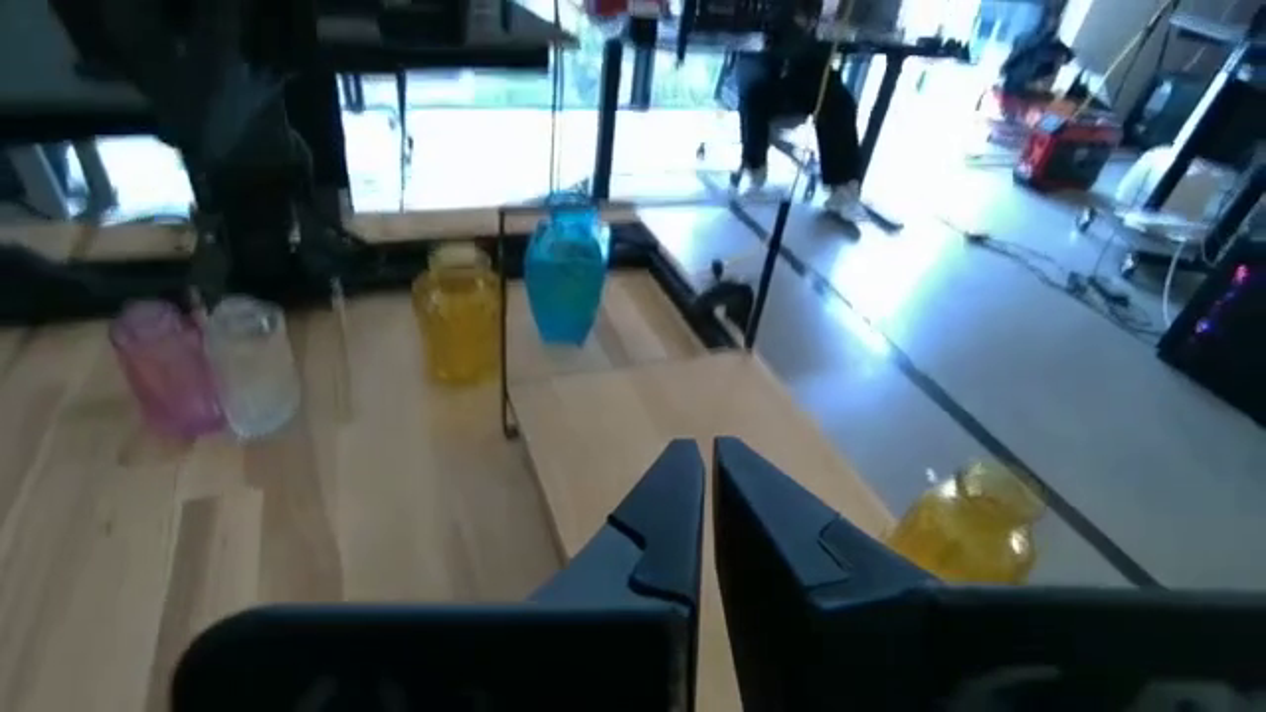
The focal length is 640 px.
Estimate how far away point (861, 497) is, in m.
0.41
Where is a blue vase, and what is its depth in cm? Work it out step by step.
Pixel: (568, 248)
Opposite edges: (554, 342), (575, 197)
Apparent size = sqrt((575 - 554)**2 + (342 - 197)**2) = 147 px
Physical size ~ 13.0 cm
Distance from the camera = focal length * physical size / apparent size = 640 * 13.0 / 147 = 56.6 cm
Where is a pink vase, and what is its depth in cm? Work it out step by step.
Pixel: (155, 337)
Opposite edges: (141, 301), (197, 436)
Apparent size = sqrt((197 - 141)**2 + (436 - 301)**2) = 146 px
Physical size ~ 9.7 cm
Distance from the camera = focal length * physical size / apparent size = 640 * 9.7 / 146 = 42.5 cm
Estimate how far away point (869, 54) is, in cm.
263.4
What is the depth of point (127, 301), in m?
0.54
